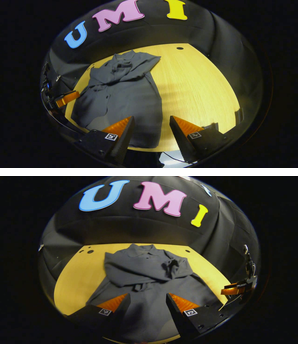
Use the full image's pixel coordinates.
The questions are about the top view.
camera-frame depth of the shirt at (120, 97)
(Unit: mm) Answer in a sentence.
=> The shirt at (120, 97) appears at a camera distance of 280 millimeters.
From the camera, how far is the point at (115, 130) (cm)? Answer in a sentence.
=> Looking through the camera, the point at (115, 130) is about 8 centimeters away.
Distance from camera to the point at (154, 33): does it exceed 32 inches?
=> No.
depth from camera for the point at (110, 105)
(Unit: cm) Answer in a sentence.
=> The point at (110, 105) has a depth from the camera of 26 centimeters.
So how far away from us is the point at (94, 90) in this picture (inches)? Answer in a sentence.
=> Measured from the camera, the point at (94, 90) is 13 inches away.
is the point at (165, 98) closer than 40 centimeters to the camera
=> Yes.
